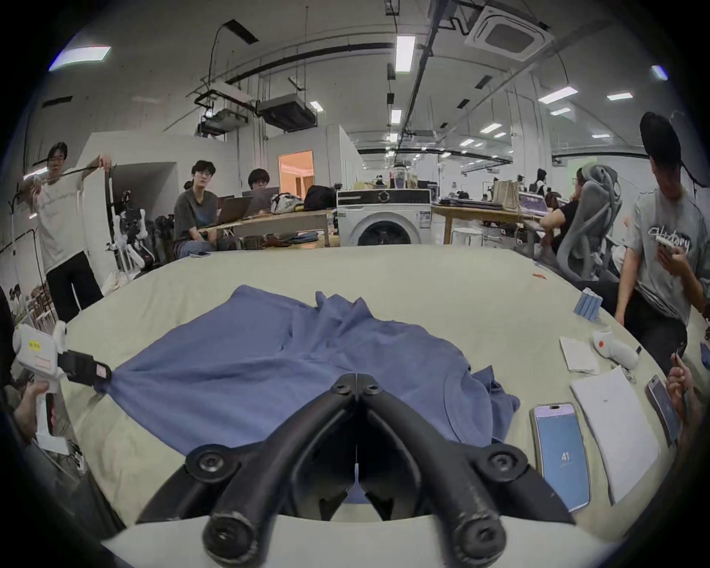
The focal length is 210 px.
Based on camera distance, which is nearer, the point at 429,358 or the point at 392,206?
the point at 429,358

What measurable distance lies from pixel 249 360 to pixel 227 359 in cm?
4.6

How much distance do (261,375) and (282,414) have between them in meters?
0.076

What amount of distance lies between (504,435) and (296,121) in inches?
253.06

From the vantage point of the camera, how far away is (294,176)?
224.21 inches

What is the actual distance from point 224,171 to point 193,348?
6.376 m

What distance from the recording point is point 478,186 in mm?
6327

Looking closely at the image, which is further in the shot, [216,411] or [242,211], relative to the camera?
[242,211]

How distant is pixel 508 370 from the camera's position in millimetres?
236

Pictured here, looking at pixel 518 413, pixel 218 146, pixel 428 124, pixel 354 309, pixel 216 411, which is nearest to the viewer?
pixel 518 413

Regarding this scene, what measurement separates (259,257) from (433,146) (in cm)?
852.2

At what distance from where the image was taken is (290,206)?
133.0 cm

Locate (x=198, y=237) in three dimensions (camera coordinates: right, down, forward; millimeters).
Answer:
(-1309, -386, 1411)

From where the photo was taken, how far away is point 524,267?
625 mm

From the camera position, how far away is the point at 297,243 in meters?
1.892

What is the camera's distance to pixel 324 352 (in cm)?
30.3

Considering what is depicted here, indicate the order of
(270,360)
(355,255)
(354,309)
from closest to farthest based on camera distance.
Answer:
(270,360) → (354,309) → (355,255)

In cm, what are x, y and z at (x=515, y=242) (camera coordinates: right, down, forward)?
(330.8, -87.0, 346.2)

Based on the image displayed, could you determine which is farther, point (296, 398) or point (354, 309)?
point (354, 309)

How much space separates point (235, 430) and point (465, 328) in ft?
1.263

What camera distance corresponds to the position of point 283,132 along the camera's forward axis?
5.068 meters

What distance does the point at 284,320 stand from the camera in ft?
1.264

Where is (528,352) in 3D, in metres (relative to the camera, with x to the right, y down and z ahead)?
(0.286, 0.112, 0.257)
